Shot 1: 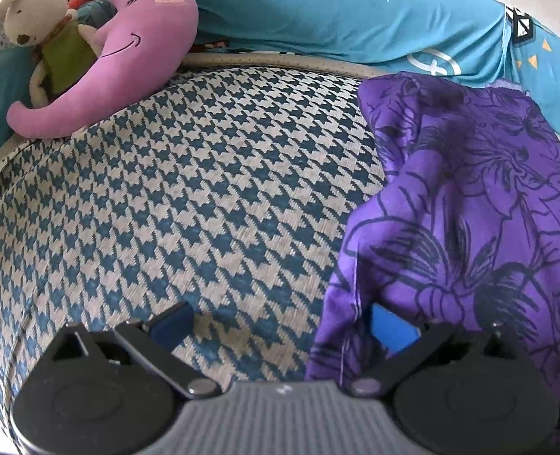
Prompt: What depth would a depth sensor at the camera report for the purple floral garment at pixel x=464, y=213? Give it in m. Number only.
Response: 0.130

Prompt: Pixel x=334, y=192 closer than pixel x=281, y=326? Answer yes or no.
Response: no

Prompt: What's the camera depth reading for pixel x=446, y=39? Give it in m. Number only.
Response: 0.259

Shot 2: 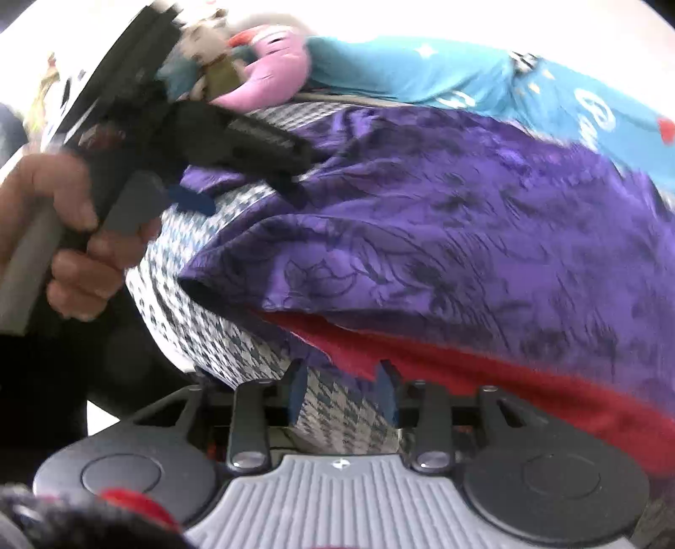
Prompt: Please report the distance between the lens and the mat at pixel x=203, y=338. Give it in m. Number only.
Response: 0.325

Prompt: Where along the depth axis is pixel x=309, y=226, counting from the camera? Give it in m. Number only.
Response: 0.267

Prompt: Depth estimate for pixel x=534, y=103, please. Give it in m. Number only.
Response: 0.436

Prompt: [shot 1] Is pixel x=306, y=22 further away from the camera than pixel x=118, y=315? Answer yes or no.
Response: yes

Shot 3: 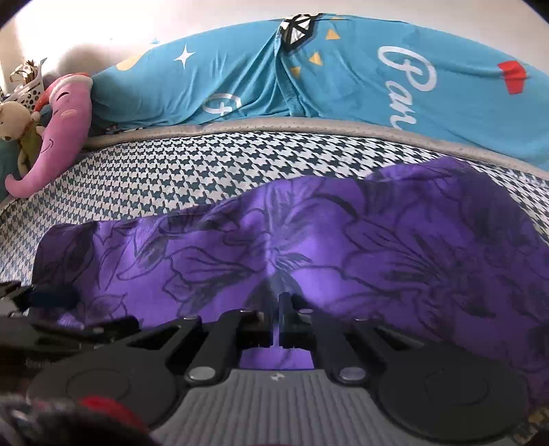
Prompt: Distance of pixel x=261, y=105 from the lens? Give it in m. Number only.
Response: 0.357

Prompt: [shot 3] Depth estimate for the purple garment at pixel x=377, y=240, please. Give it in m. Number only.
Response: 0.150

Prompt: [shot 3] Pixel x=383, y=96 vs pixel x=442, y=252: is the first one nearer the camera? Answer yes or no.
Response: no

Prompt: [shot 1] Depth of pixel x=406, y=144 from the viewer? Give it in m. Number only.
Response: 0.157

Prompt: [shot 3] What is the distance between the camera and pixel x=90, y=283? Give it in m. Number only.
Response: 0.201

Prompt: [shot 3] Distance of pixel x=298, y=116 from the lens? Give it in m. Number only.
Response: 0.344

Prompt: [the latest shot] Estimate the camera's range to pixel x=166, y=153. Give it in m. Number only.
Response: 0.359

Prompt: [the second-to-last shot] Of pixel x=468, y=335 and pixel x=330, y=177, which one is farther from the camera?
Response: pixel x=330, y=177

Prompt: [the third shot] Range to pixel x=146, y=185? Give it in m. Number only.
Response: 0.310

